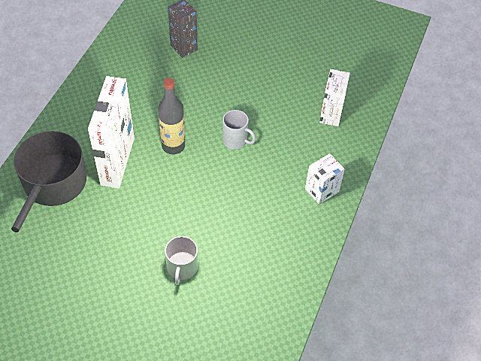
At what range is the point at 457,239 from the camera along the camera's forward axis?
9.875 feet

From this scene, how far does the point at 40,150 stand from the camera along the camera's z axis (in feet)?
7.593

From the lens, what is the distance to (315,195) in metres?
2.269

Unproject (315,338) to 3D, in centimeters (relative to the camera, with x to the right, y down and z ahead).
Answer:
(27.6, 58.2, 275.3)

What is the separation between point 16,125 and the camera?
10.728 feet

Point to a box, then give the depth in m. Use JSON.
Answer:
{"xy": [334, 97], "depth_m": 2.344}

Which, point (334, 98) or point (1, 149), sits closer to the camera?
point (334, 98)

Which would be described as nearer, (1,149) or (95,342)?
(95,342)

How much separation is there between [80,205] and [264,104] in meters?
0.698

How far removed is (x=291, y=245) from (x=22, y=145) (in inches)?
33.75

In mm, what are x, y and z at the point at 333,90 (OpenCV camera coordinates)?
(289, -280, 2324)

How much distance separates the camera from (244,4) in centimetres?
276.8

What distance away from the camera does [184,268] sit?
6.785ft

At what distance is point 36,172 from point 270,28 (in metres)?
0.990

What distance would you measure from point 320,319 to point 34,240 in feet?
3.764

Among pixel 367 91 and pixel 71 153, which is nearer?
pixel 71 153

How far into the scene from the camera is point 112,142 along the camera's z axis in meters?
2.117

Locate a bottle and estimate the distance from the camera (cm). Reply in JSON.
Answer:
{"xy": [171, 120], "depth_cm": 223.0}

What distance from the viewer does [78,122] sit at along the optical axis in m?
2.432
